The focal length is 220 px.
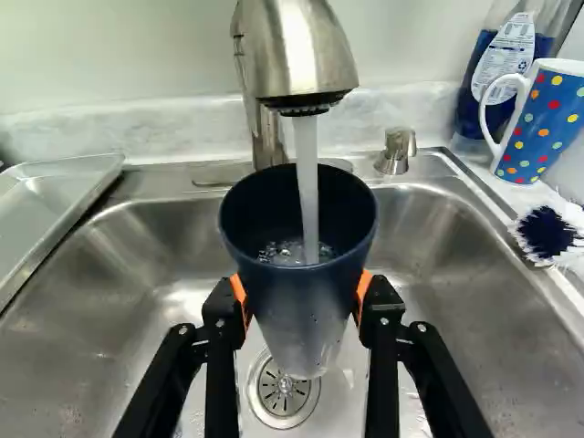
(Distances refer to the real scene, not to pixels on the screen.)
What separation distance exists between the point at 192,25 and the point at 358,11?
0.773 ft

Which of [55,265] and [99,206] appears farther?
[99,206]

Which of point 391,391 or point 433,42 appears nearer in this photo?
point 391,391

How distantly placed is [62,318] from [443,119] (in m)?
0.627

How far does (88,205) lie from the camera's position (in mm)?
297

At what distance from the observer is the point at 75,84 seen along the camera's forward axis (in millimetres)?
341

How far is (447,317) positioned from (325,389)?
8.48 inches

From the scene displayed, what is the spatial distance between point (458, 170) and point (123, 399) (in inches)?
24.29

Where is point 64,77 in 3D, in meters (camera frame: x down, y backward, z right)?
(-0.245, -0.332, -0.382)

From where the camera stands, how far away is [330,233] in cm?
15.1

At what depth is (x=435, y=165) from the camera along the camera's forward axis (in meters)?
0.354

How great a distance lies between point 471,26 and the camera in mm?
312

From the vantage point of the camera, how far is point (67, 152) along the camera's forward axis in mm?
389

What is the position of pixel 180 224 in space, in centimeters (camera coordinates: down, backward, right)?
(-0.6, -34.9, -19.5)

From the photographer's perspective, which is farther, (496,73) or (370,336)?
(496,73)

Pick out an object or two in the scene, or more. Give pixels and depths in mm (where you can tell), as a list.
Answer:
- cup [305, 315]
- drain [299, 415]: 313 mm

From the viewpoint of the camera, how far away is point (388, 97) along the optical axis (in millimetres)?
359

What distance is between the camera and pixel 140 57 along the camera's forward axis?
1.061 feet
